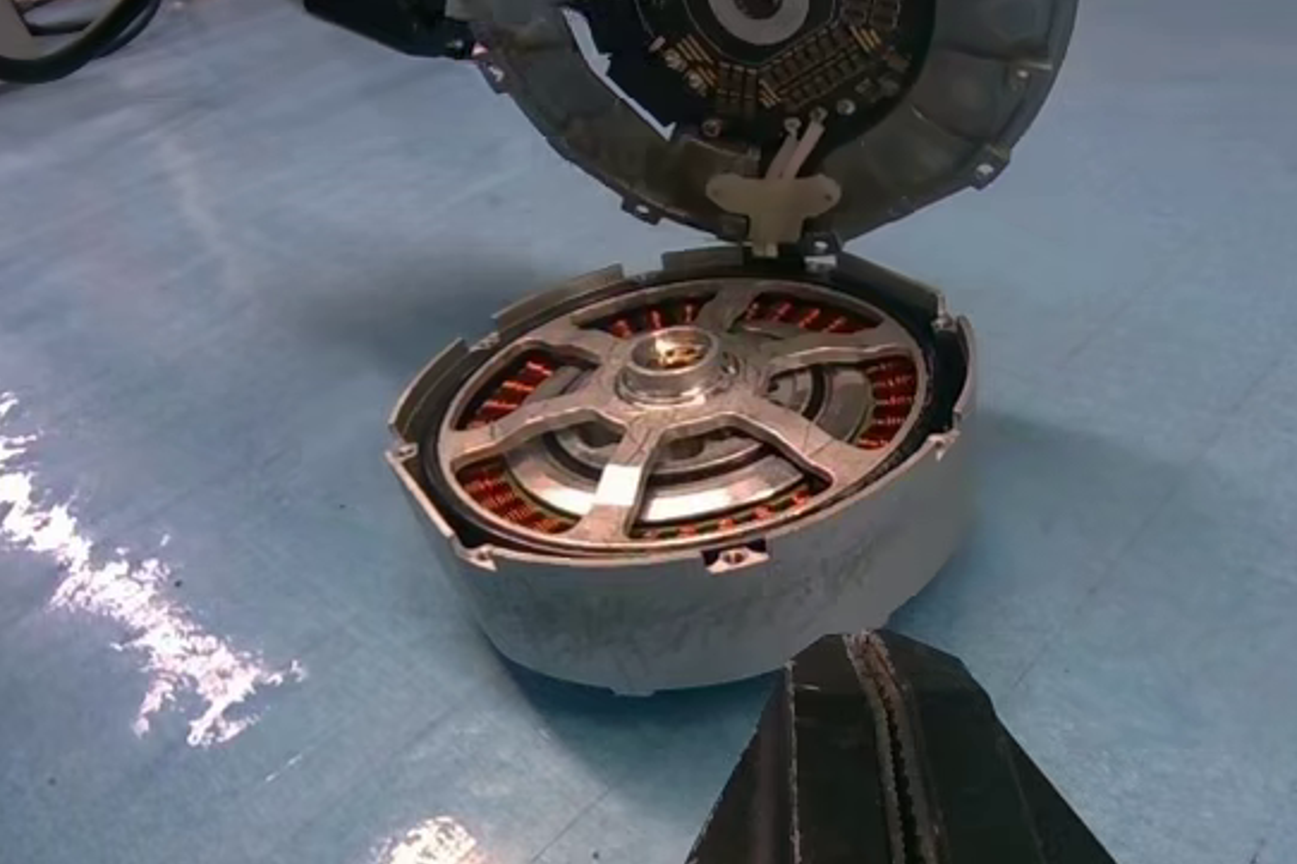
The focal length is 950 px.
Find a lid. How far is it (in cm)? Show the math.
Position in the image: (769, 116)
Edge pixels: (530, 118), (1032, 118)
Span in pixels = 1032 − 530 = 502 px
Physical span ≈ 9.2 cm
Depth = focal length × physical span ÷ span in pixels = 950 × 9.2 ÷ 502 = 17.4 cm
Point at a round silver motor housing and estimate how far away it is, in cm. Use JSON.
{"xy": [704, 606], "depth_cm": 13.2}
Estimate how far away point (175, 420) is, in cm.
25.1
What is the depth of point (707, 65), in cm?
17.6
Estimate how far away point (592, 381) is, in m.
0.168
